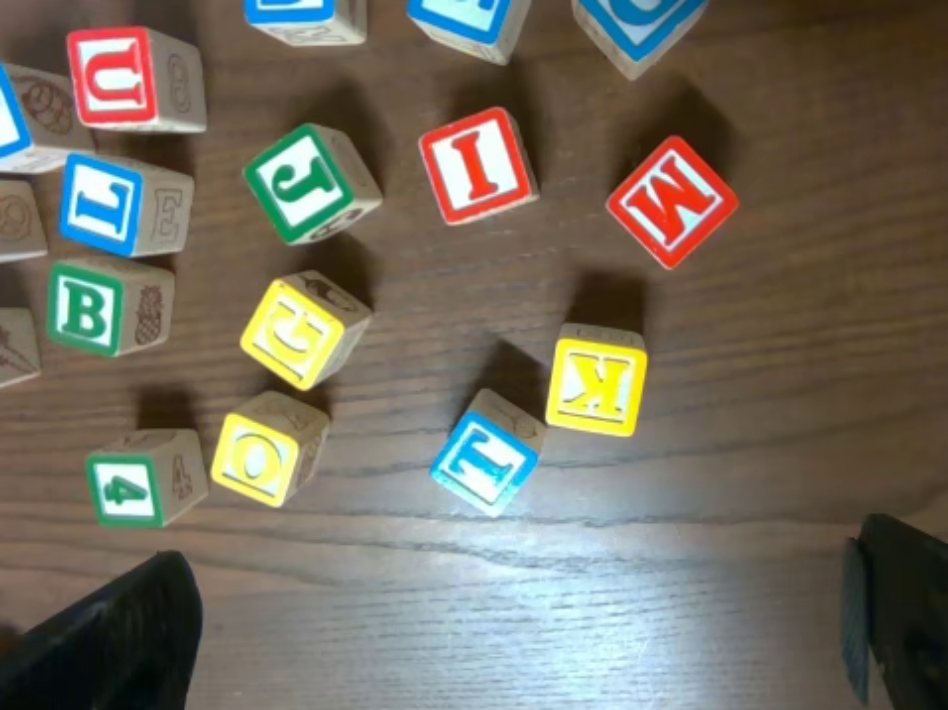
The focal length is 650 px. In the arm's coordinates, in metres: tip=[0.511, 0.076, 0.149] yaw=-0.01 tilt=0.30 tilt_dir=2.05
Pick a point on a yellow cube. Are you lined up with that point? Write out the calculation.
Yellow cube: pixel (601, 357)
Going straight down, the gripper lands at: (559, 396)
Gap right in the picture ≈ 0.014 m
Gap up in the picture ≈ 0.014 m
Picture right, in the arm's axes = (cos(yaw), sin(yaw)) = (cos(-0.01), sin(-0.01)) = (1.000, -0.010)
Picture up, in the arm's axes = (-sin(yaw), cos(yaw)) = (0.010, 1.000)
Move = gap right * picture right + gap up * picture up = 0.014 * (1.000, -0.010) + 0.014 * (0.010, 1.000) = (0.014, 0.014) m
New position = tip + move = (0.511, 0.076) + (0.014, 0.014) = (0.525, 0.090) m
Distance to move = sqrt(0.014^2 + 0.014^2) = 0.01980 m
Lined up (within 0.02 m)? 0.01980 < 0.02, so yes
